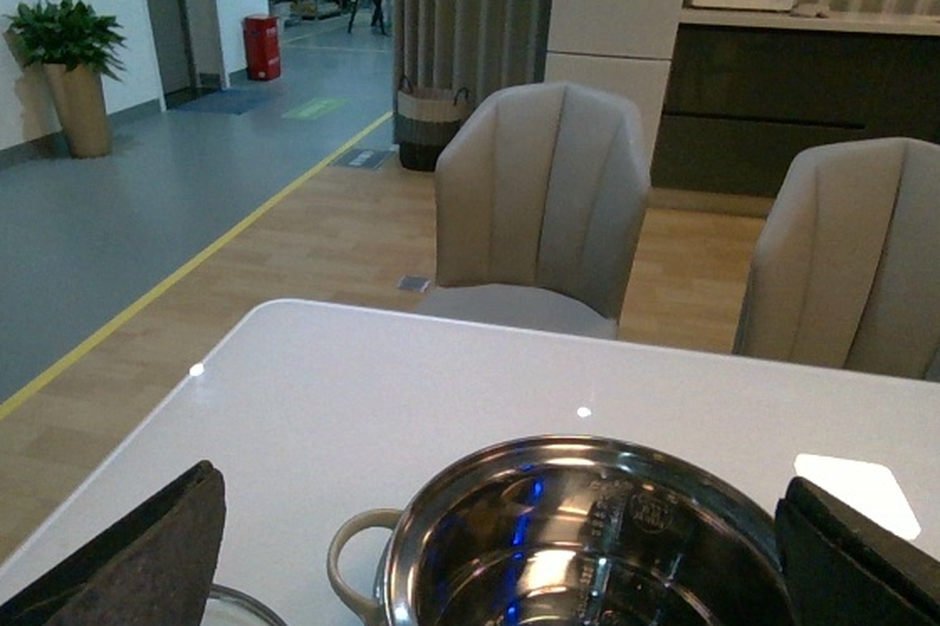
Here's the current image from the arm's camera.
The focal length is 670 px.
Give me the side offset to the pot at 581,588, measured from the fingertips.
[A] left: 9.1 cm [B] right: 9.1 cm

B

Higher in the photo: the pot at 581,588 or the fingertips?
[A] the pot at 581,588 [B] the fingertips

B

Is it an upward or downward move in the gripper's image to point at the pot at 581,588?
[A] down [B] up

A

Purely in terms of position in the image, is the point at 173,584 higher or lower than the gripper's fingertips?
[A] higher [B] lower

B

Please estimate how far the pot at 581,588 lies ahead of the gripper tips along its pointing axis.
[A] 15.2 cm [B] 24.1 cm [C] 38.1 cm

B

